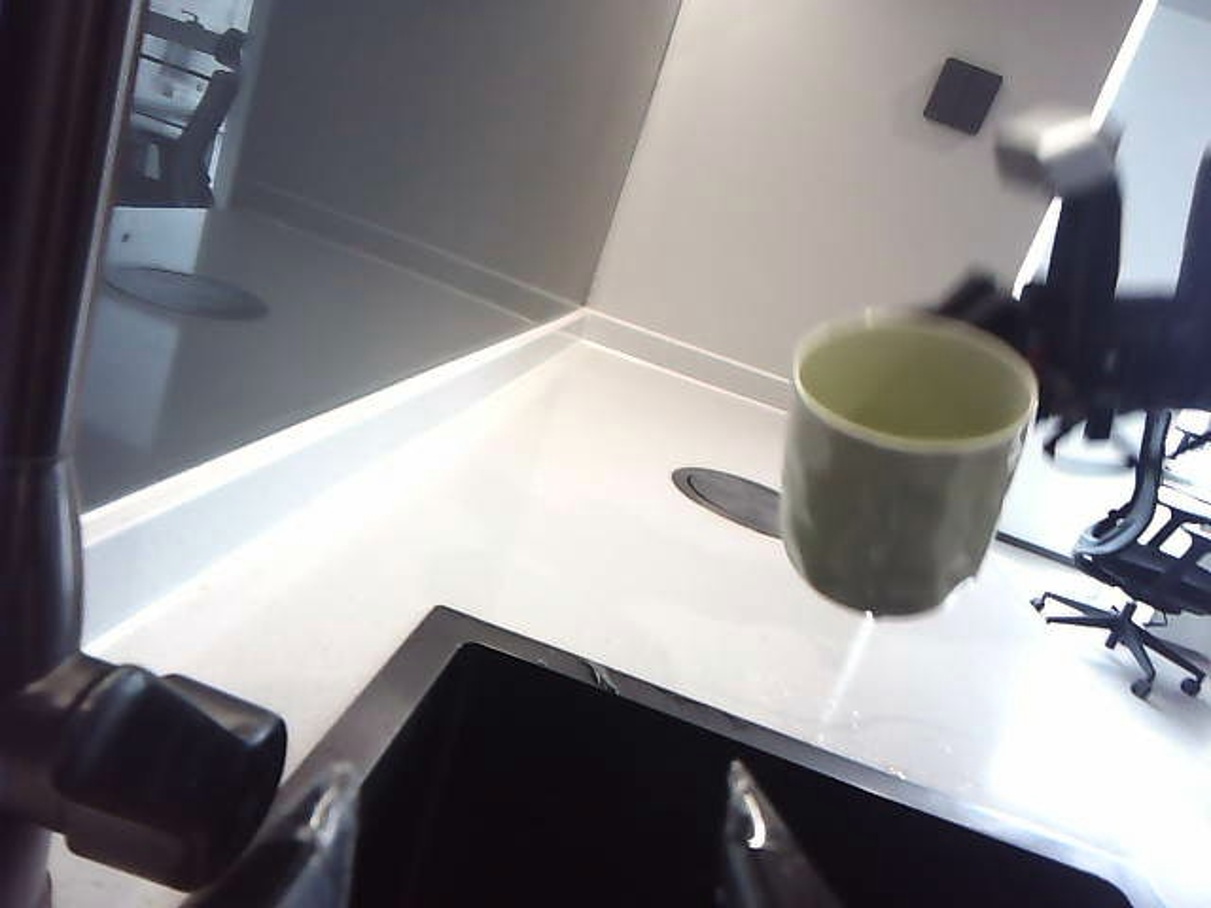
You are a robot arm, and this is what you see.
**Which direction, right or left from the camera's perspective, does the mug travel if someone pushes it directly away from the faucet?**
Right.

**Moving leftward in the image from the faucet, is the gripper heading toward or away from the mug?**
Away from.

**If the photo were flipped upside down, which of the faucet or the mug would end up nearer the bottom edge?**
The mug.

